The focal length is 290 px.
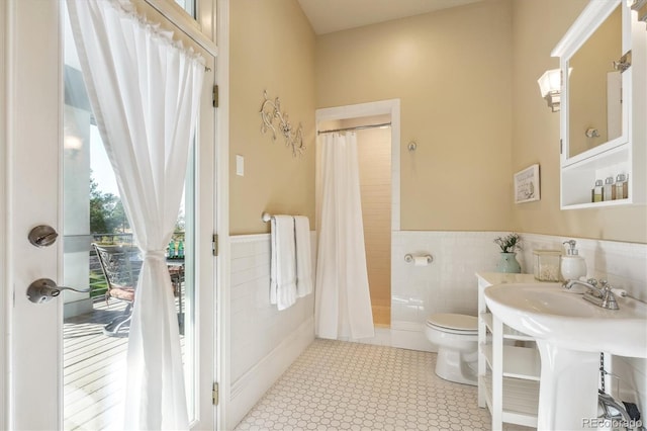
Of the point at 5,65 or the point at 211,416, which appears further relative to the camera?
the point at 211,416

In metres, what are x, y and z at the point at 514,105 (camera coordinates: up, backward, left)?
(0.90, -2.41, -1.57)

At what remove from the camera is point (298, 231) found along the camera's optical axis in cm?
227

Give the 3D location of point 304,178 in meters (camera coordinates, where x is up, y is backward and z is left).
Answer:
(0.34, -2.72, 0.17)

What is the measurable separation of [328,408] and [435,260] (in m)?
1.49

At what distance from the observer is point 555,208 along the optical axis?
1726 mm

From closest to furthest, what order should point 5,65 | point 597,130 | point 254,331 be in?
point 5,65, point 597,130, point 254,331

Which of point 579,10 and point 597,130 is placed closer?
point 597,130

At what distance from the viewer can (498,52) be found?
8.16 ft

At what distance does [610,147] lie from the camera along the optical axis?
1.10 meters

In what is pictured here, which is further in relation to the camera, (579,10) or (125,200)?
(579,10)

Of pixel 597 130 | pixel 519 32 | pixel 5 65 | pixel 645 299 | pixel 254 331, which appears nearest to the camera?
pixel 5 65

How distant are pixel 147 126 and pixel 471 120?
2475 millimetres

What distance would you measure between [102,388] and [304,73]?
8.70 ft

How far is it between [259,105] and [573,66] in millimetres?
1720

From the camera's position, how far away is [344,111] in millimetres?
2904

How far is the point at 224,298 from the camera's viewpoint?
1.57 meters

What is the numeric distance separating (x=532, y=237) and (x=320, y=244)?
168cm

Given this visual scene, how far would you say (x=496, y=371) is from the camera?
1.46 metres

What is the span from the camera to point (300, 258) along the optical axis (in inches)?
89.8

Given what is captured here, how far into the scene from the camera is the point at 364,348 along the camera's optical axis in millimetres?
2676

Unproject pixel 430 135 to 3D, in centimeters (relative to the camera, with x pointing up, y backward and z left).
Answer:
(73, -264, -96)

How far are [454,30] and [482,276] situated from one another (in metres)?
2.17
